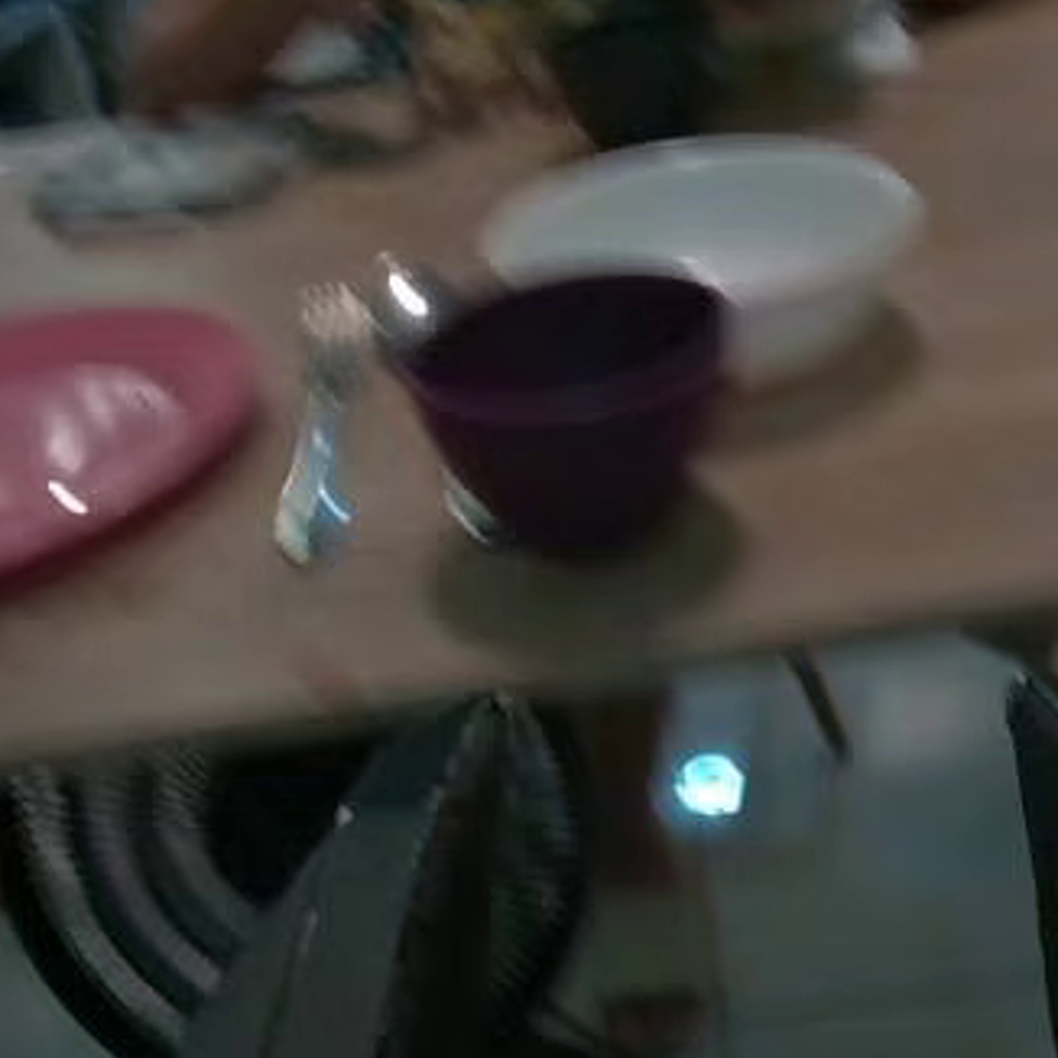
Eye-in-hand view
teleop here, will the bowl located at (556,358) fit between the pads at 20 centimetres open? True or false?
true

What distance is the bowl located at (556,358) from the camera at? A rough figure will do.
Looks like 42 centimetres.

